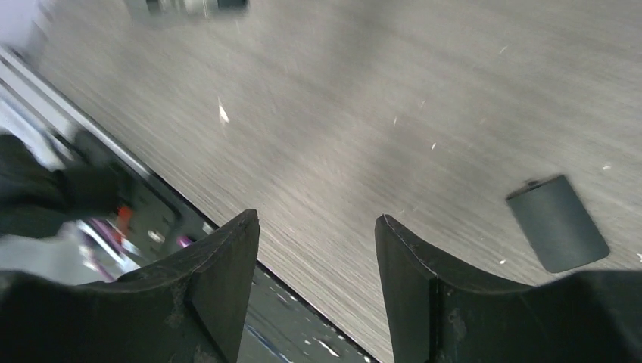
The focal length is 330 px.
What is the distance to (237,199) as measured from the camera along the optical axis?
0.32 m

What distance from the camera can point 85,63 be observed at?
1.284 ft

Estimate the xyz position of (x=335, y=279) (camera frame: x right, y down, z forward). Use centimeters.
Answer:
(1.0, 8.3, 28.1)

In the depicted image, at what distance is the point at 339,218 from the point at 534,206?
0.458 ft

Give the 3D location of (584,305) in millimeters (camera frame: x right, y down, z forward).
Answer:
(29, 14, 36)

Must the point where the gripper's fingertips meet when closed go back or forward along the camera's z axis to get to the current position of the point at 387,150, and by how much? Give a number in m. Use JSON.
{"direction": "forward", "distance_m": 0.105}

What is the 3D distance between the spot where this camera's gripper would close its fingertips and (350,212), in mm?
124

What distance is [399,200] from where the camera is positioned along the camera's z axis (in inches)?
9.99

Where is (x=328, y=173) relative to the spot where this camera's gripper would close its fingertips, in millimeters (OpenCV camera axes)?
(8, -25, 126)

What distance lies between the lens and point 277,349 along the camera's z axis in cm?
30.8

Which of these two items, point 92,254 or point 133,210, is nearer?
point 133,210

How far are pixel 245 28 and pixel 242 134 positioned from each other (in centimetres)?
9.6

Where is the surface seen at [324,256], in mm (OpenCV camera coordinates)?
(1, 64, 283)

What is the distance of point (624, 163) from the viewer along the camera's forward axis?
19.7 centimetres

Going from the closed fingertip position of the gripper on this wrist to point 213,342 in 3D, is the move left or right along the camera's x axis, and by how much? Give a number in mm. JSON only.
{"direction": "left", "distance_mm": 26}

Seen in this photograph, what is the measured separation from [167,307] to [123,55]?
39.7 cm

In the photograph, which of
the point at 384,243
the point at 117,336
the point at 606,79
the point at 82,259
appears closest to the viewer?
the point at 117,336

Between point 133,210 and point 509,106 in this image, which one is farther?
point 133,210

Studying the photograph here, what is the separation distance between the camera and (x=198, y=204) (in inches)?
13.25

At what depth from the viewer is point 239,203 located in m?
0.32

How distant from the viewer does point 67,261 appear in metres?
0.43

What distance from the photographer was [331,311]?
0.28 metres

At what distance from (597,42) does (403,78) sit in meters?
0.12

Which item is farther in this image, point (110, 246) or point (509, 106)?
point (110, 246)

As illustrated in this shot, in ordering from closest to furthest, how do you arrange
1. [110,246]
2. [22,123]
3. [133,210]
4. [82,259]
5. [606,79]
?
1. [606,79]
2. [133,210]
3. [110,246]
4. [82,259]
5. [22,123]

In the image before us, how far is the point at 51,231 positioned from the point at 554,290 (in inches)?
14.82

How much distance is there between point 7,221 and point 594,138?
427mm
